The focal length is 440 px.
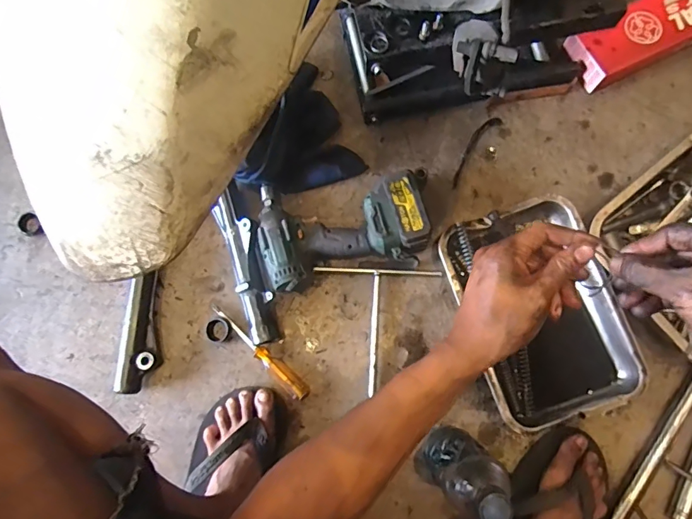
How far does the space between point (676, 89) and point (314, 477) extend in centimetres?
85.4

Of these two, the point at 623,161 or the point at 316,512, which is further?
the point at 623,161

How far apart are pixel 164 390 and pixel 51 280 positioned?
10.09 inches

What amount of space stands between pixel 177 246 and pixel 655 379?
2.377ft

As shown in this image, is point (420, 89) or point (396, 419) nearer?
point (396, 419)

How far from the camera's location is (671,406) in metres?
0.61

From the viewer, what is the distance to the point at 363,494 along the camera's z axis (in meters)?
0.35

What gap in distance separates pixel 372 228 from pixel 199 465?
0.39 m

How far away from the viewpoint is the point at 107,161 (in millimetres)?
137

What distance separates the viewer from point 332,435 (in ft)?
1.16

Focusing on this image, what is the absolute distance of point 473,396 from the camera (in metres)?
0.64

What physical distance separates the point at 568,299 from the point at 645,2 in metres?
0.69

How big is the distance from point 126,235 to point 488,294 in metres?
0.26

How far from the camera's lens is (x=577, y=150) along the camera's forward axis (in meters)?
0.71

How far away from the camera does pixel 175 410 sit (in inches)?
26.24

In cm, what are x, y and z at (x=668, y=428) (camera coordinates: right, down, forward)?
(44.9, 23.5, 59.6)

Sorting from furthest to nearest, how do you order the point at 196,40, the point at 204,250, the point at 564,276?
the point at 204,250, the point at 564,276, the point at 196,40

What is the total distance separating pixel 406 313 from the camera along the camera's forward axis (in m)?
0.67

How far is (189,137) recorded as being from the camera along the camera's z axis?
0.445ft

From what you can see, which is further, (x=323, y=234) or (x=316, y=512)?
(x=323, y=234)

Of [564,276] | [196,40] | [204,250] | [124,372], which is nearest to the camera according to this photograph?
[196,40]

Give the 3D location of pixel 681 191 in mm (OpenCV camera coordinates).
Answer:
(513, -104, 655)

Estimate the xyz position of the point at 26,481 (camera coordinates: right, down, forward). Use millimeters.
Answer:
(-187, 130, 266)
